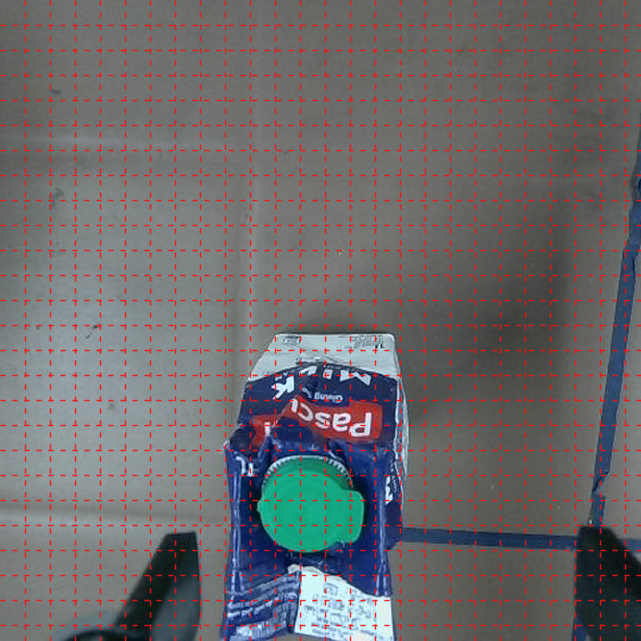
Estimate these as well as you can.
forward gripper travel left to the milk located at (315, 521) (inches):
2.0
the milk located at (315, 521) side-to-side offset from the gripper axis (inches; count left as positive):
0.8
